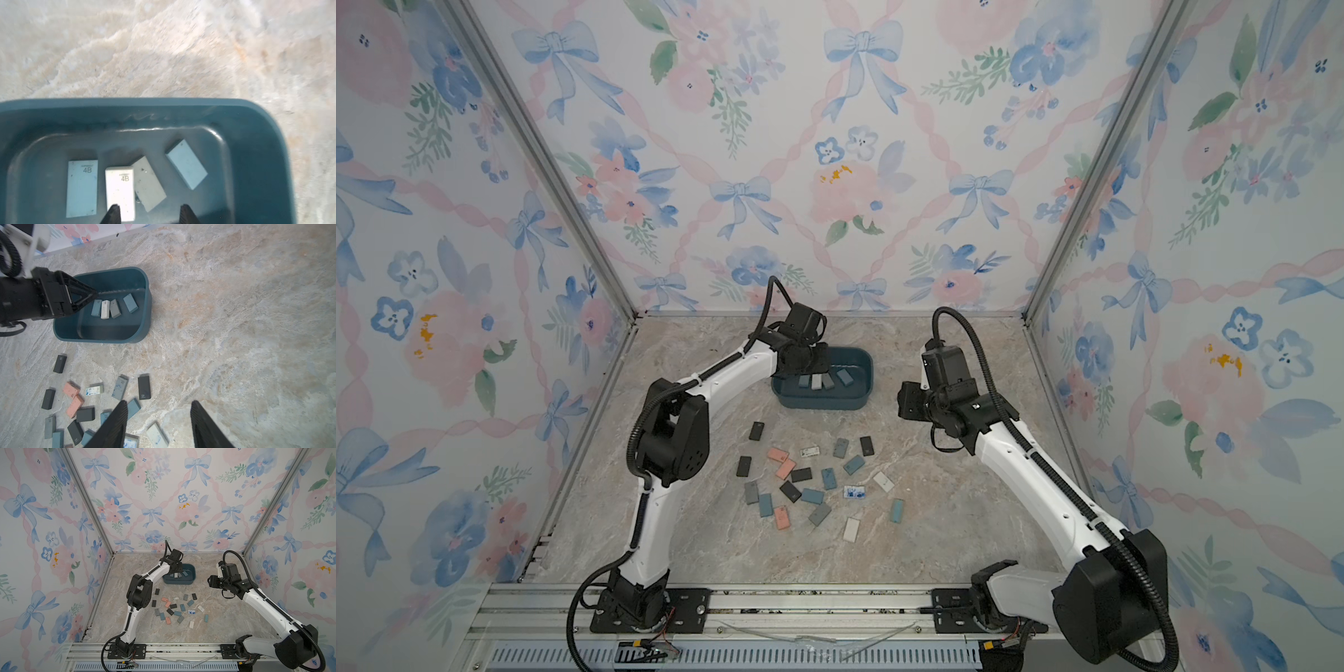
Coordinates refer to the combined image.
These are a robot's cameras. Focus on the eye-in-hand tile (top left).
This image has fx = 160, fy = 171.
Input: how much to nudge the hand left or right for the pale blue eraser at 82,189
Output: Left: 5.9 centimeters.
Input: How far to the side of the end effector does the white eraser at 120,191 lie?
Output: Left: 2.7 centimeters.
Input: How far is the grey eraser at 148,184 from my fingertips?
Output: Approx. 6.4 centimeters.
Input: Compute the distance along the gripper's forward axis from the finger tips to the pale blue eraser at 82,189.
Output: Approx. 3.9 centimeters.
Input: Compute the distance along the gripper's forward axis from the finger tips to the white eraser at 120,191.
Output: Approx. 4.0 centimeters.
